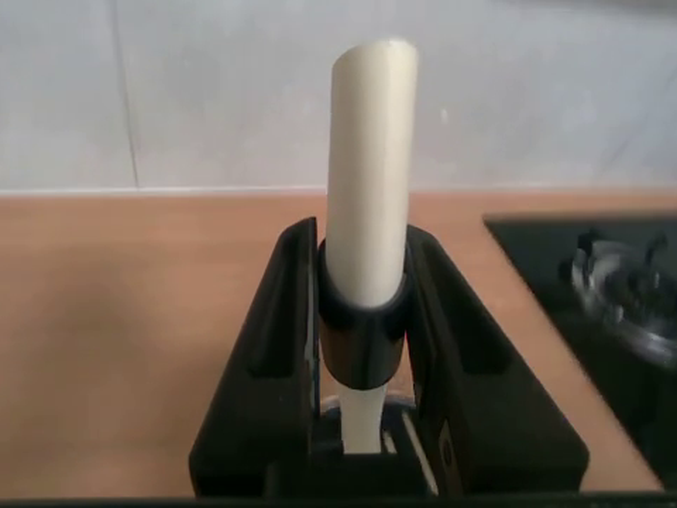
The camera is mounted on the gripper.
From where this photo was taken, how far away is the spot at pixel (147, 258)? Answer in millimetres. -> about 472 mm
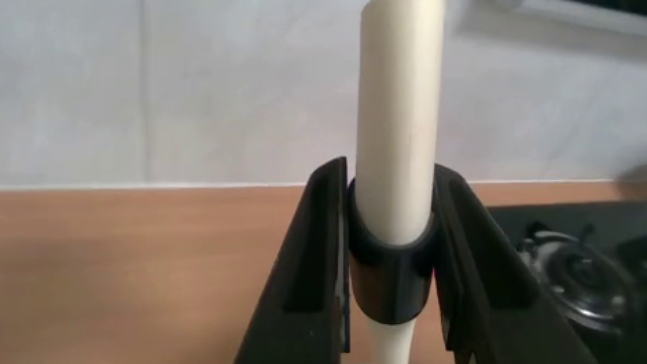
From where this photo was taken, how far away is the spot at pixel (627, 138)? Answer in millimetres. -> about 901 mm
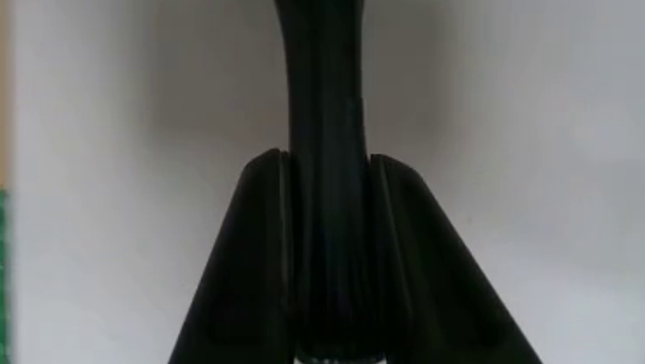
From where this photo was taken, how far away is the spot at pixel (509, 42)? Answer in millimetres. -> about 174 mm
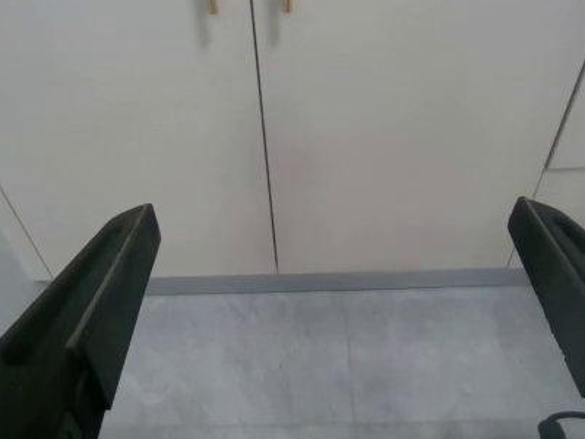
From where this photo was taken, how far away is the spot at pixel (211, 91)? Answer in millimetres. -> about 669 mm
